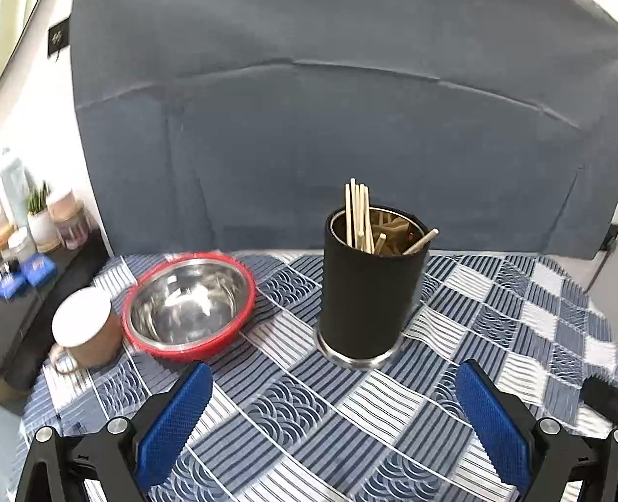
As far as I can tell, the spot at <297, 181> is 45 cm from the camera.
The spot at <473, 131> has a depth from the camera of 40 cm.
The depth of the spot at <384, 373> is 33 cm.
The distance between the lens and the spot at <206, 239> is 51 cm.
The spot at <441, 175> is at a depth of 45 cm.
Taking depth into account, the spot at <178, 442> and the spot at <297, 181> are 41 cm apart.
The estimated distance from the spot at <473, 131> to the spot at <441, 175> is 9 cm.
Looking through the camera, the spot at <338, 259> is about 28 cm away.
